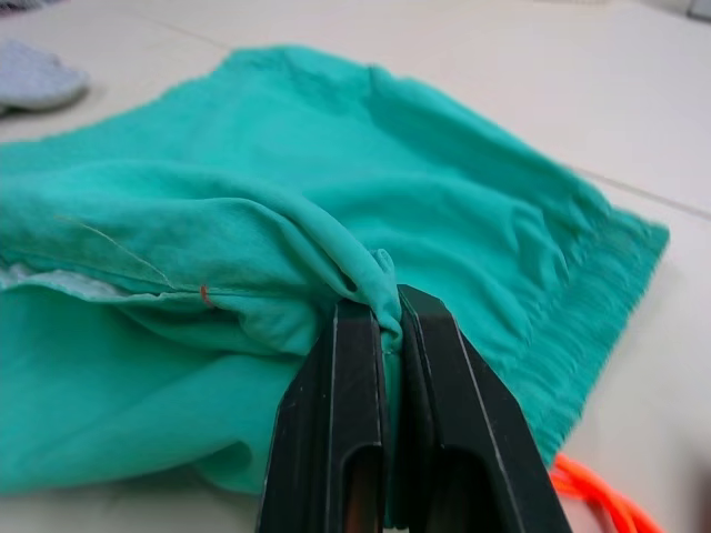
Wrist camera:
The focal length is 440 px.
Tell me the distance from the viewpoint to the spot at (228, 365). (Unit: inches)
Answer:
~4.0 inches
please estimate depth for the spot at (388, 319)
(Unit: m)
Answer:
~0.076 metres
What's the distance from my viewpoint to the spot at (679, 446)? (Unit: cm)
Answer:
~14.6 centimetres
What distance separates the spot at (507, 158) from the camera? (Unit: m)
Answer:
~0.206 metres
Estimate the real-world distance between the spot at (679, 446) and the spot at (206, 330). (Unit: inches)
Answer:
~6.2 inches
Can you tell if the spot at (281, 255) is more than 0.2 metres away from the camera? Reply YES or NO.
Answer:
NO
